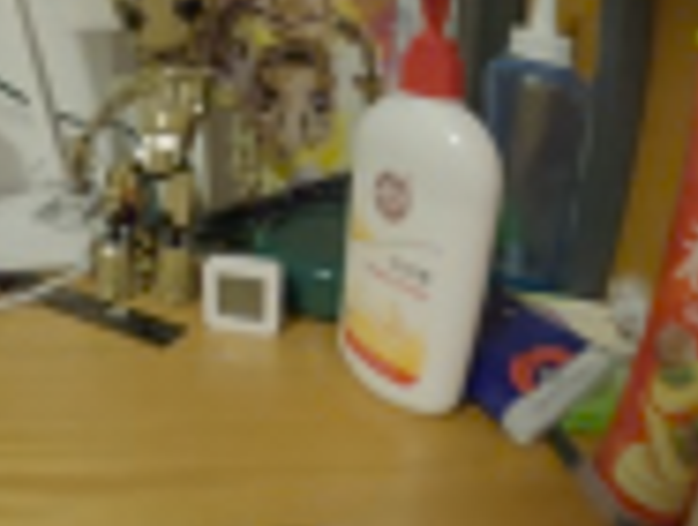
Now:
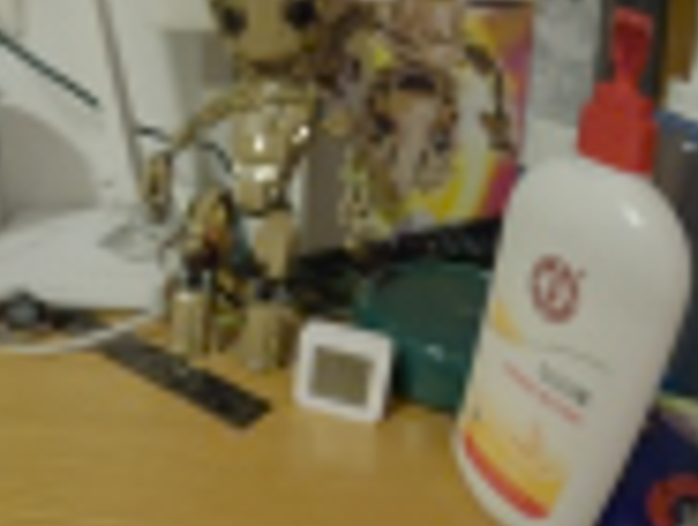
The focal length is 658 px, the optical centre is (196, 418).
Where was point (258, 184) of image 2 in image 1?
[163, 151]
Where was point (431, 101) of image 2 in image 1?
[310, 70]
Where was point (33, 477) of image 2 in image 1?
out of view
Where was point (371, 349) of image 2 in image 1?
[263, 272]
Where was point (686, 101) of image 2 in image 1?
[527, 43]
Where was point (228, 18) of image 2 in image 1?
[131, 18]
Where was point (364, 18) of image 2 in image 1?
[246, 6]
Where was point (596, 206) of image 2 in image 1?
[414, 127]
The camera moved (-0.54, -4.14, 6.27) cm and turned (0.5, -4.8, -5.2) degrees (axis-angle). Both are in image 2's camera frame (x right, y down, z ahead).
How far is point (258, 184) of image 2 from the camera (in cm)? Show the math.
Same point in image 1: (163, 151)
Lens distortion: too large to triangulate
Depth ≈ 33.1 cm
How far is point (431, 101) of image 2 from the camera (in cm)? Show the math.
Same point in image 1: (310, 70)
Lens distortion: too large to triangulate
Depth ≈ 35.3 cm
